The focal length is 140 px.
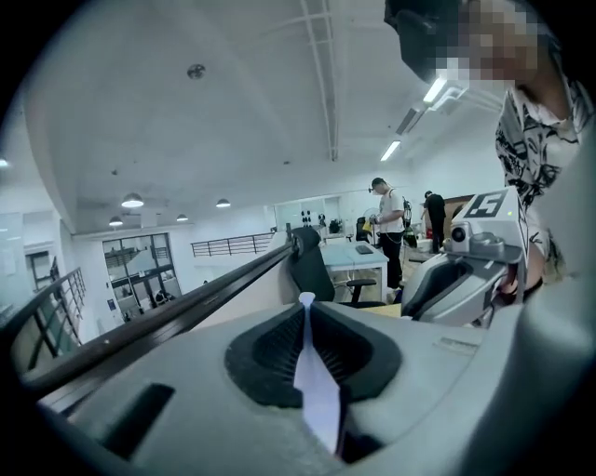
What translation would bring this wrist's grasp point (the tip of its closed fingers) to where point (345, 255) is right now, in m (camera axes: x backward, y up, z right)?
(-1.460, -0.177, 0.487)

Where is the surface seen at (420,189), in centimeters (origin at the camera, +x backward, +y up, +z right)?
(-408.2, 166.5, 423.8)

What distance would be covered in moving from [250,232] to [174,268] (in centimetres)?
373.5

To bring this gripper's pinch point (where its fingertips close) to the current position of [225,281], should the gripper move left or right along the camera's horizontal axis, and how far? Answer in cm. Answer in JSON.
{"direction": "left", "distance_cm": 27.4}

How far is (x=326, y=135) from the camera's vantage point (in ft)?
10.983

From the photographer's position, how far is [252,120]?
2.376 meters

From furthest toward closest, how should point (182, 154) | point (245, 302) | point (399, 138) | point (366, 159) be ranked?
point (366, 159) → point (399, 138) → point (182, 154) → point (245, 302)

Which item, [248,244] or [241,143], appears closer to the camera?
[241,143]

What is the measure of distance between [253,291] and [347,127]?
159.77 inches

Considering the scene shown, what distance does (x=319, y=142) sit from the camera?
3.672m

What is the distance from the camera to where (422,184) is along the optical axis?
3971 mm

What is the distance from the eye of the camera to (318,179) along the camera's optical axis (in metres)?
4.778

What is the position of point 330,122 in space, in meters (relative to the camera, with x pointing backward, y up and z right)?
(-2.661, 2.568, 0.617)

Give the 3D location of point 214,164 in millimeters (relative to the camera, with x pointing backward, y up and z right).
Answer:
(-3502, 2104, -2597)

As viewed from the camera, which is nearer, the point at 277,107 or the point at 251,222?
the point at 277,107

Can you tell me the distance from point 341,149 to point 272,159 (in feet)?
7.307

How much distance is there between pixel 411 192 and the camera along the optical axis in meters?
4.296

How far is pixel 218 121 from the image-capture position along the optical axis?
6.874 feet

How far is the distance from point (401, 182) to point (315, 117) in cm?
378.8

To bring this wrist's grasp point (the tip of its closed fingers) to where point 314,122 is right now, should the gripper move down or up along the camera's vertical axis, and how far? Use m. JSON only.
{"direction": "up", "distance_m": 2.710}

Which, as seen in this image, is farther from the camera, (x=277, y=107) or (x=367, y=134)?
(x=367, y=134)

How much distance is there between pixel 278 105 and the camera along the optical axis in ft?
7.005

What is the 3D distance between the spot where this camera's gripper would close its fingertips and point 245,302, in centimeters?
41.7

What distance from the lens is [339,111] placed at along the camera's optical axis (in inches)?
87.87

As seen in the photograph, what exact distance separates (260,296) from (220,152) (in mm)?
4080

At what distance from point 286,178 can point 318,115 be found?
8.548 feet

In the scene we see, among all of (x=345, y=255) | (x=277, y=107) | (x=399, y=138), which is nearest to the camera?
(x=345, y=255)
